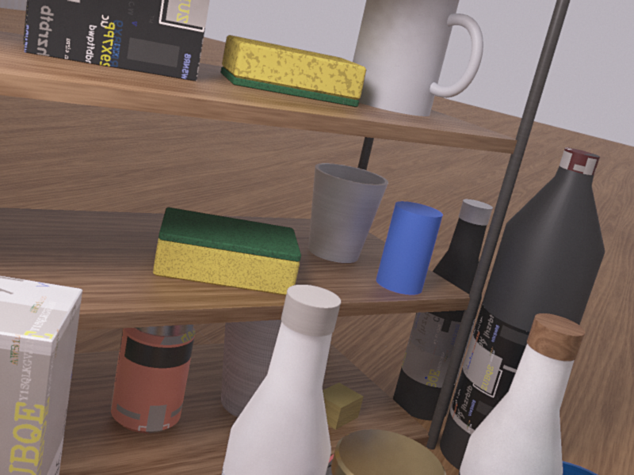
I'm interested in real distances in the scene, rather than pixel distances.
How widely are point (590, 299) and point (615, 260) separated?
0.363 meters

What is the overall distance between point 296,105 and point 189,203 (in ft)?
2.708

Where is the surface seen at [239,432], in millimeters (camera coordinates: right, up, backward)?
(-44, -110, -413)

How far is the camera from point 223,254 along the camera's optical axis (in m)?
0.561

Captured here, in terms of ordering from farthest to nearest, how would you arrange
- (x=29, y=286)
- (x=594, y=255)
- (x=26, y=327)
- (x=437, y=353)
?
(x=437, y=353) → (x=594, y=255) → (x=29, y=286) → (x=26, y=327)

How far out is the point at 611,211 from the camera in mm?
2180

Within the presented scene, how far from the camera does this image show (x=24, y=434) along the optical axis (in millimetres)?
369

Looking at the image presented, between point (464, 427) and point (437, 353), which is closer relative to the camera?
point (464, 427)

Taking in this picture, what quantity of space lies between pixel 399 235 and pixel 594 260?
0.167 meters

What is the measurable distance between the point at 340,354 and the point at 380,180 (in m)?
0.241

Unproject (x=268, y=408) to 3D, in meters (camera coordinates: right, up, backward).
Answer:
(-0.027, -0.094, -0.404)

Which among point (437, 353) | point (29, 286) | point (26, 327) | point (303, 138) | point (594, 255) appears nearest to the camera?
point (26, 327)

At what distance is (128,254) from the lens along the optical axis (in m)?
0.593

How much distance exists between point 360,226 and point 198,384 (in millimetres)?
222

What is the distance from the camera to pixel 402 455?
458mm

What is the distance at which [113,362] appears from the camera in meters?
0.720

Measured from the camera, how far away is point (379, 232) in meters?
1.420

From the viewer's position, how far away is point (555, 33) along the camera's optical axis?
1.962 ft

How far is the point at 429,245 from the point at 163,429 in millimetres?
276

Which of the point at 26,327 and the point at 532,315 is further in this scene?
the point at 532,315

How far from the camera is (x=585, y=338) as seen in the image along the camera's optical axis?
1.102 m

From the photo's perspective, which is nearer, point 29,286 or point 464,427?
point 29,286

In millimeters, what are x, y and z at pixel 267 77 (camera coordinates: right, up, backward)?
(-39, 126, -575)
